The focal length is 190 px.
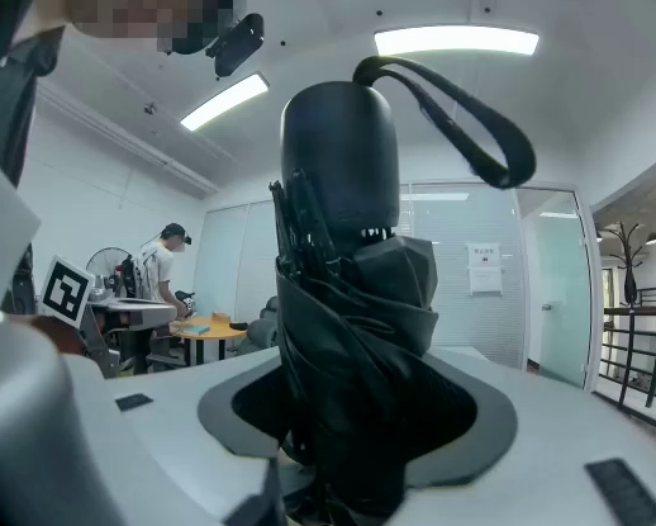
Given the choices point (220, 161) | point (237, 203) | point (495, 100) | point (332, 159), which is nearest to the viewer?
point (332, 159)

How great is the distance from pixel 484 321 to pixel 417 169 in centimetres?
162.5

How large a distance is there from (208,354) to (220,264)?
127.5 cm

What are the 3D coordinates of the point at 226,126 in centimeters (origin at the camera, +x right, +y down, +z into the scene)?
(-160.8, -201.5, 240.7)

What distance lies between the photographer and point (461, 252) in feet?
4.811

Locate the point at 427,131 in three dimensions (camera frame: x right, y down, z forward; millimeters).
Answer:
(1070, -1489, 1691)

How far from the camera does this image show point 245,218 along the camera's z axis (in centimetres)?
256.1

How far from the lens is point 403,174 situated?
176.4 centimetres

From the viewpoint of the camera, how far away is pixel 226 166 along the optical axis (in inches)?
117.02

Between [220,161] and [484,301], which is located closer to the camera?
[484,301]

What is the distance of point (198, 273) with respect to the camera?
2849 millimetres

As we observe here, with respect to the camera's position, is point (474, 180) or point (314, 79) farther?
point (314, 79)

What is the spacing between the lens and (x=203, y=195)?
311.7 cm

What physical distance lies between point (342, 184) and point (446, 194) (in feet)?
6.441

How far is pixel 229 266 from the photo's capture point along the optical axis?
254.7cm

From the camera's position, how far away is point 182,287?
2755 millimetres

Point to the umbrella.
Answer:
[348, 342]

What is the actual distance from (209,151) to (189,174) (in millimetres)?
574
